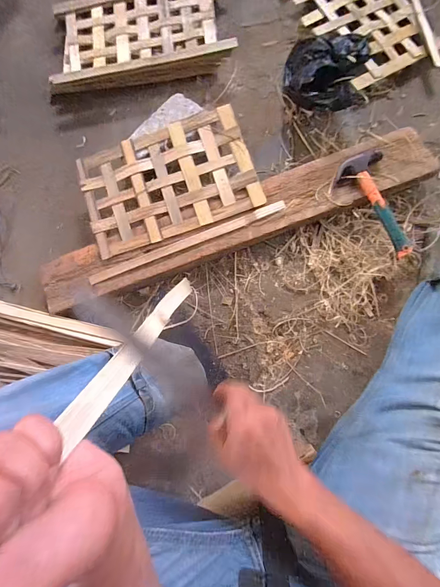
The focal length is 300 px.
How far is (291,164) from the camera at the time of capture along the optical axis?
0.654m

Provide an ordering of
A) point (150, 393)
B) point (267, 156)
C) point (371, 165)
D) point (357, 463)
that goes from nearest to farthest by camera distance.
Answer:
1. point (357, 463)
2. point (150, 393)
3. point (371, 165)
4. point (267, 156)

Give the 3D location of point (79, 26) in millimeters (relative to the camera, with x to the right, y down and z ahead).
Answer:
(-332, -629, 707)

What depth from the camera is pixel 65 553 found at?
137 mm

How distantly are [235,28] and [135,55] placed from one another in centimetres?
24.9

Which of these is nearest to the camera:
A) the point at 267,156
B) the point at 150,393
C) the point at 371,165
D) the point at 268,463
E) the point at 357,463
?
the point at 268,463

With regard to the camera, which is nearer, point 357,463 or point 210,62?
point 357,463

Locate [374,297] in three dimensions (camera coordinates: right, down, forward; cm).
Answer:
(31.0, 0.9, 60.2)

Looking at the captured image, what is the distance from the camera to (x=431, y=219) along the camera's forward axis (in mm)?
609

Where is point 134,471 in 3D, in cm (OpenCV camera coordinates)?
(-16.6, 34.6, 58.4)

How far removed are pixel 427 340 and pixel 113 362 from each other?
0.471 m

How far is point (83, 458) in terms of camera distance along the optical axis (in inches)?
7.34

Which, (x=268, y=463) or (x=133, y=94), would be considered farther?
(x=133, y=94)

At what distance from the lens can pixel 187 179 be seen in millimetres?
612

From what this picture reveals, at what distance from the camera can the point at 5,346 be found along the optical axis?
23.89 inches

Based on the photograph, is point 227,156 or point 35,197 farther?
point 35,197

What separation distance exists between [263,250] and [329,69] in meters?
0.377

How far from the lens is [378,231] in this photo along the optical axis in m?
0.616

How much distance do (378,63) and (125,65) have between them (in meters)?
0.566

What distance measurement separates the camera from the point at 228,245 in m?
0.599

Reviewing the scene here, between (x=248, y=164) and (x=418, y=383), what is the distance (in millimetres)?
485

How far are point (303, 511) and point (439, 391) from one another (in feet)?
0.811

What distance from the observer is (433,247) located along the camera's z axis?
579mm
